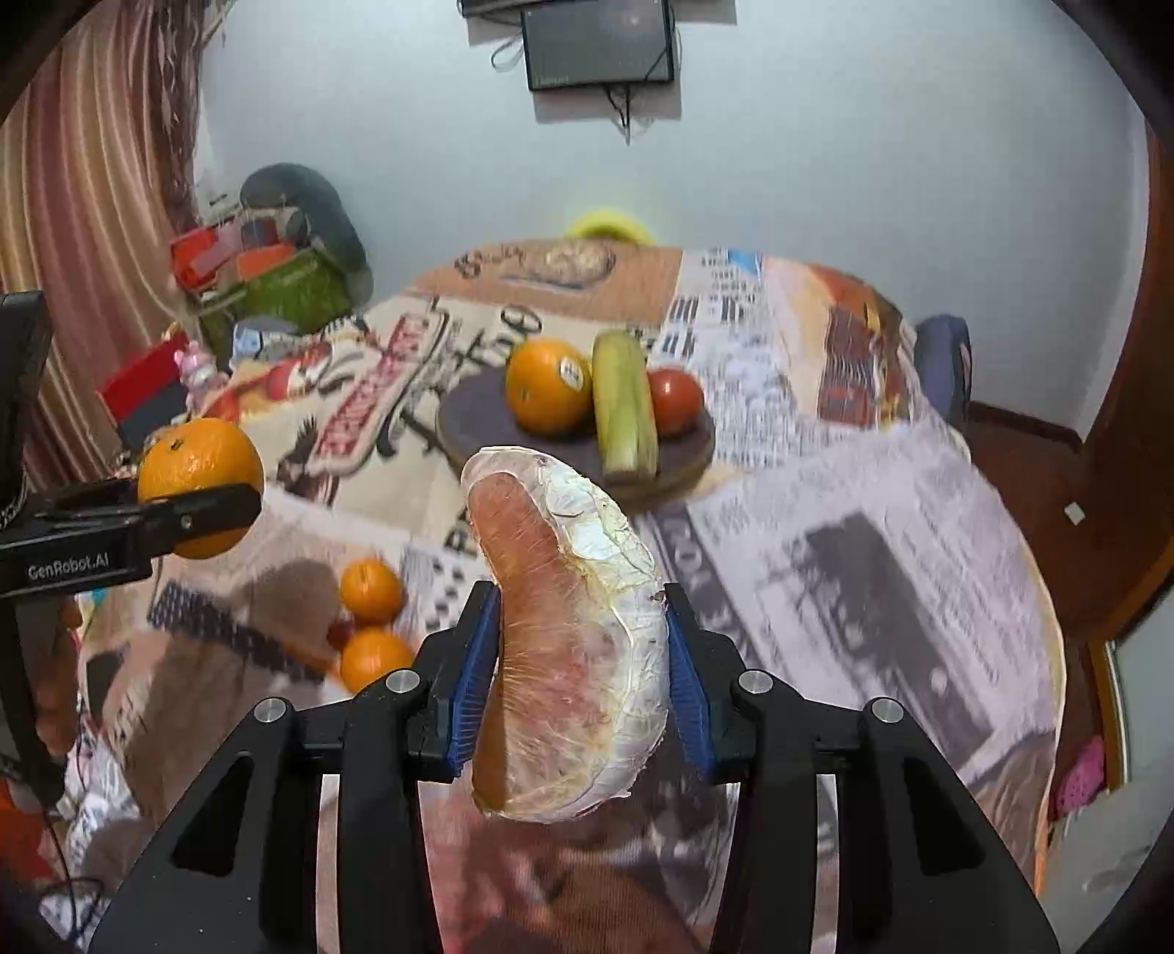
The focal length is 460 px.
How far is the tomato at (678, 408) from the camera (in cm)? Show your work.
Real span ~ 4.3 cm
Endpoints: (673, 369), (682, 432)
Span in the image = sqrt((682 - 673)**2 + (432 - 369)**2) = 64 px
Distance = focal length * real span / span in the image = 460 * 4.3 / 64 = 30.9 cm
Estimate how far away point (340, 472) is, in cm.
30.0
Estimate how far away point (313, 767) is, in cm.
6.1
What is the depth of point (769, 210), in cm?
102.6
